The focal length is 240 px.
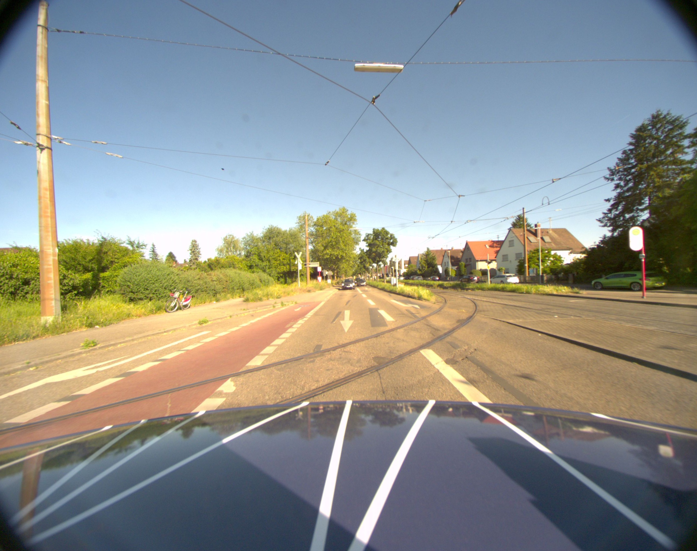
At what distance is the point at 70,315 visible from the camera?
8.34 meters

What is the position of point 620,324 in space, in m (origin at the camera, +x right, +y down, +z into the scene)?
(8.18, 1.38, 7.40)

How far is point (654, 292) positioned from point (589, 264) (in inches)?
325

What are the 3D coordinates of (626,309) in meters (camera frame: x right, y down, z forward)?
(11.31, 1.27, 9.99)

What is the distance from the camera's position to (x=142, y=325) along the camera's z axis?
365 inches

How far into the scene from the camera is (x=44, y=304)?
28.6 ft

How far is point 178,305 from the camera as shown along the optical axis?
11.9m

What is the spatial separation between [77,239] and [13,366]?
15.4 metres

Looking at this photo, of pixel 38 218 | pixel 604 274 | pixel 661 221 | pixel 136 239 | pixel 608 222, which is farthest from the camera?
pixel 608 222

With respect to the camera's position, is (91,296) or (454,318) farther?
(91,296)

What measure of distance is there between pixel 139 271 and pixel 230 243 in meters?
40.3

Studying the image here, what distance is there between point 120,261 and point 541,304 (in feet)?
82.0

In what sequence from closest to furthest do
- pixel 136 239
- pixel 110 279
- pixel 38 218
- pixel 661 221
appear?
pixel 38 218, pixel 110 279, pixel 136 239, pixel 661 221

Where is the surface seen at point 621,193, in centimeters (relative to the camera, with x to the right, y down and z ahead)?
(5283, -1651, 4762)

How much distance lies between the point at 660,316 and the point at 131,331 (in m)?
18.0

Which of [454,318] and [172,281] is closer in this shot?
[454,318]

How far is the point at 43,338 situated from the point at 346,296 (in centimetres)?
1707

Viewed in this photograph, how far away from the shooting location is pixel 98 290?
536 inches

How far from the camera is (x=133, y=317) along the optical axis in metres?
9.82

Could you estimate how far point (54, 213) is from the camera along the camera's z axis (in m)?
7.83

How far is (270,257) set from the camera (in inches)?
1397

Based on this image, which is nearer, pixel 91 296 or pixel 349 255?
pixel 91 296

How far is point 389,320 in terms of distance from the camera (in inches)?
372
